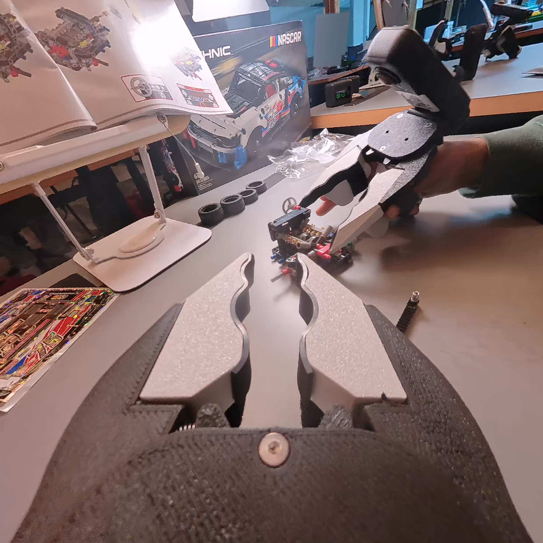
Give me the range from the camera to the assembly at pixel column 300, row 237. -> 0.295 metres
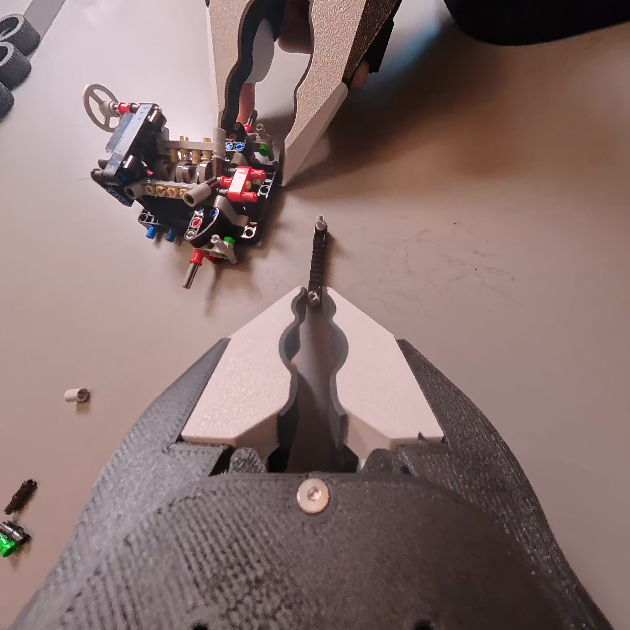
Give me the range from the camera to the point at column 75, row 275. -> 0.183 metres
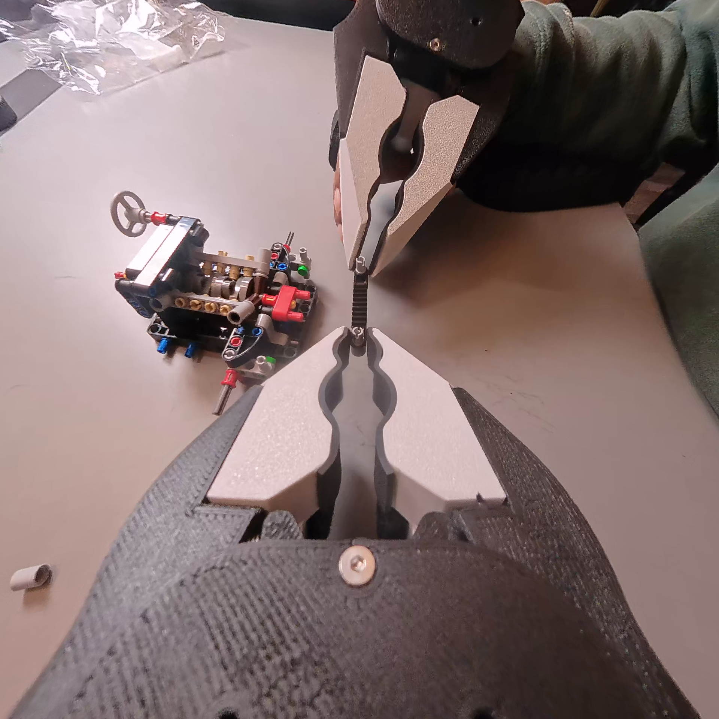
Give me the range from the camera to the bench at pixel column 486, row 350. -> 0.199 metres
